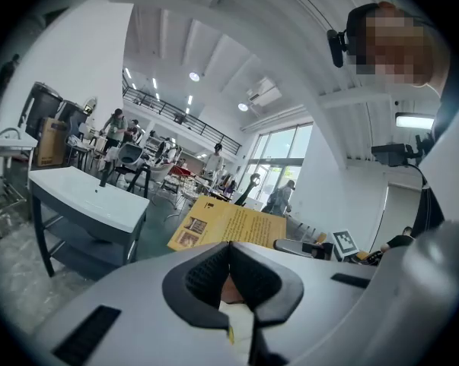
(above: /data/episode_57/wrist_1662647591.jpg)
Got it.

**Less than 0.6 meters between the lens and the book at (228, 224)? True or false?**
True

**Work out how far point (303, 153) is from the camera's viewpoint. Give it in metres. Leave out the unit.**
4.13

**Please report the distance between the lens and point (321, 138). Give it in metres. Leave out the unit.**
3.29

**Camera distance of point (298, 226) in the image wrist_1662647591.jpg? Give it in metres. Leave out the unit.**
2.70

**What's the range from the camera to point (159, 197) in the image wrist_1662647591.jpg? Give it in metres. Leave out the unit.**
2.39

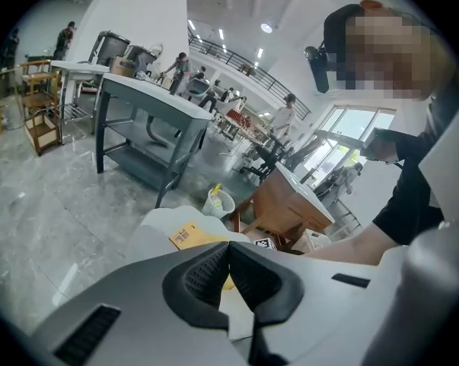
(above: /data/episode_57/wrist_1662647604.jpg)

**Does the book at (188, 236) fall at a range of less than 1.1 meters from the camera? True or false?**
True

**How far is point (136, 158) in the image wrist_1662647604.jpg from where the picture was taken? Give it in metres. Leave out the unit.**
0.89

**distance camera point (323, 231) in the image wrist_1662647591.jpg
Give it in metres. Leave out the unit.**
2.31

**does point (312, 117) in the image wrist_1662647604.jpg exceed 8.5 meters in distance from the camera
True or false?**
False

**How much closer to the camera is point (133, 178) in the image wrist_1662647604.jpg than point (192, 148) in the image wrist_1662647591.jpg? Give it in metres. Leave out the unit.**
5.67

